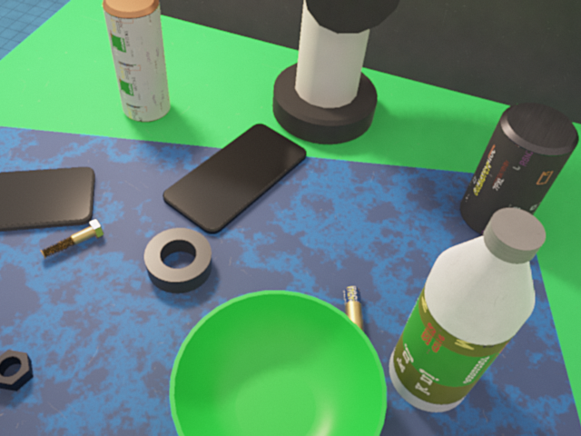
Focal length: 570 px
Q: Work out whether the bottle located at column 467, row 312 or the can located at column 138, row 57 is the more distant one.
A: The can.
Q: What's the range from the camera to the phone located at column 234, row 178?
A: 0.571 m.
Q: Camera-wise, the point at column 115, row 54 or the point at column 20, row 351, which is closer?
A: The point at column 20, row 351.
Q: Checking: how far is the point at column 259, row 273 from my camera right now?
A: 0.510 m.
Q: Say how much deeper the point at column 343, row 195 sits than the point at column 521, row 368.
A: 0.108 m.
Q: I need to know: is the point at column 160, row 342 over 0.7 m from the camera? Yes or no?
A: No.
